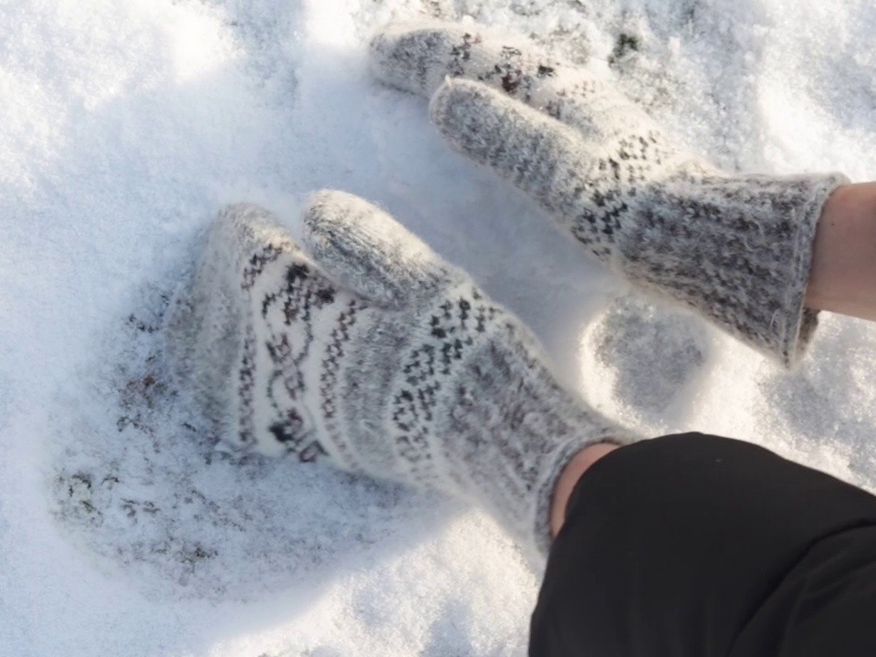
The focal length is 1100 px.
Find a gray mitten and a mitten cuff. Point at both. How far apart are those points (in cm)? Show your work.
Gray mitten: pixel (374, 360), depth ≈ 54.3 cm
Mitten cuff: pixel (732, 252), depth ≈ 51.3 cm
Gap across the image ≈ 17.2 cm
Depth gap = 54.3 - 51.3 = 3.0 cm
Straight-line distance = √(gap across the image² + depth gap²) = √(17.2² + 3.0²) = 17.5 cm
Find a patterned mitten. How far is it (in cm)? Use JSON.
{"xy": [620, 178], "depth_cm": 54.4}
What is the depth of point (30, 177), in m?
0.57
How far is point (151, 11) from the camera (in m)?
0.58
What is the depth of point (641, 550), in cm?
41.4
